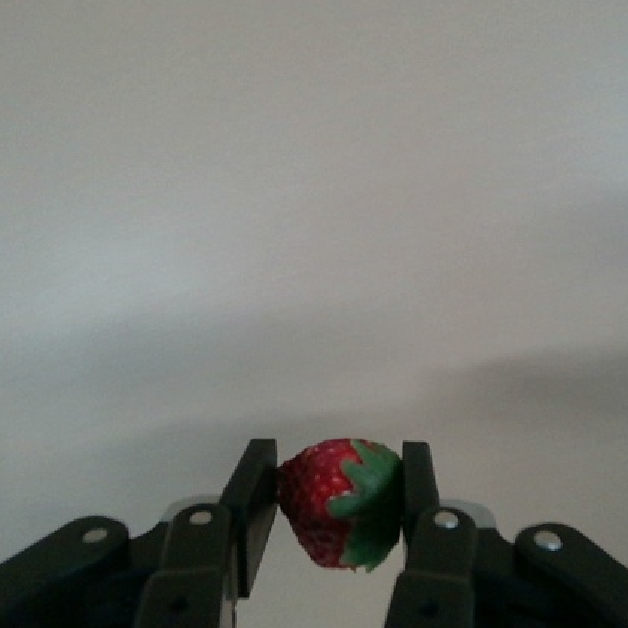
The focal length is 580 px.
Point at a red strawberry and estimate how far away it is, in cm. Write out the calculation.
Pixel: (341, 487)
Endpoints: (339, 439), (339, 567)
Size in the image = 567 - 439 = 128 px
True size ~ 3.0 cm
Depth = focal length * true size / size in the image = 580 * 3.0 / 128 = 13.6 cm
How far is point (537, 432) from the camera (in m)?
0.239
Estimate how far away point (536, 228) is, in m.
0.234
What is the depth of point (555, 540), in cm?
10.7
